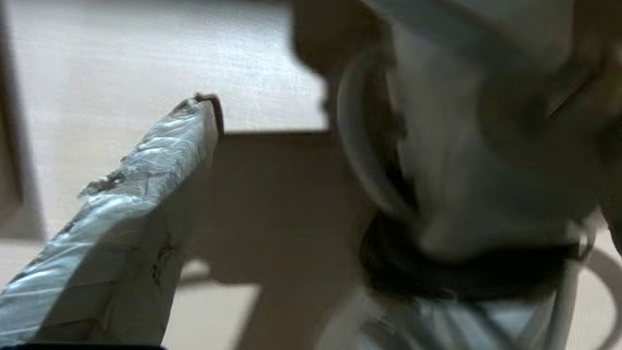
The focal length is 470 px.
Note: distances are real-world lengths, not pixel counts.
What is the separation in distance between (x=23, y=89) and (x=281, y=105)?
0.292 ft

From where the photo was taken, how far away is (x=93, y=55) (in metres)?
0.161

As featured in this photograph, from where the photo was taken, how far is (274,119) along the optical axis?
0.164m

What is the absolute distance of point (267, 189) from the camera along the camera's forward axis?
17.2cm

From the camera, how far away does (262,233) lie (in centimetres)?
17.3

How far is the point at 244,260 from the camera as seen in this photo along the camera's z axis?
0.176 m

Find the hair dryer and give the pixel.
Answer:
(475,177)

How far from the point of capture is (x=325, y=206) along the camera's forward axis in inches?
6.54

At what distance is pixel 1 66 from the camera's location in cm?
16.6

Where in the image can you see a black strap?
[460,268]

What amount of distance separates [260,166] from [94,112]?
0.200 feet

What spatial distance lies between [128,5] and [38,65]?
0.040 m

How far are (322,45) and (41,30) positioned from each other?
0.301 ft

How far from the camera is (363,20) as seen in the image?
14.2 cm

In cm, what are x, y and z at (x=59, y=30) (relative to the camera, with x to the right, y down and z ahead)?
(-8.1, -4.7, 15.8)

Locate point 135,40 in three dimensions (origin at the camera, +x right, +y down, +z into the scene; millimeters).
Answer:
(-57, -44, 157)
